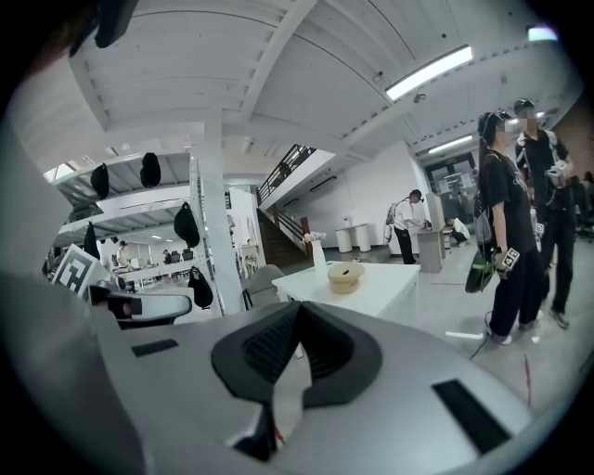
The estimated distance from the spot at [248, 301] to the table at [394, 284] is 1.32 m.
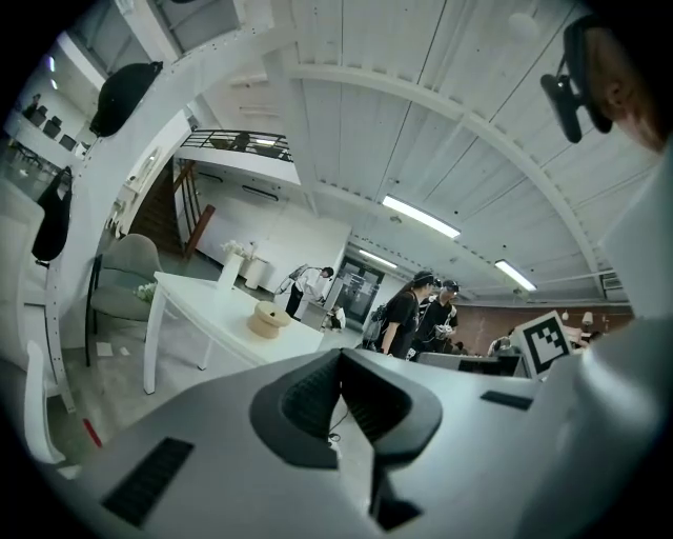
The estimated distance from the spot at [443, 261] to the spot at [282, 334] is 4.21 m.
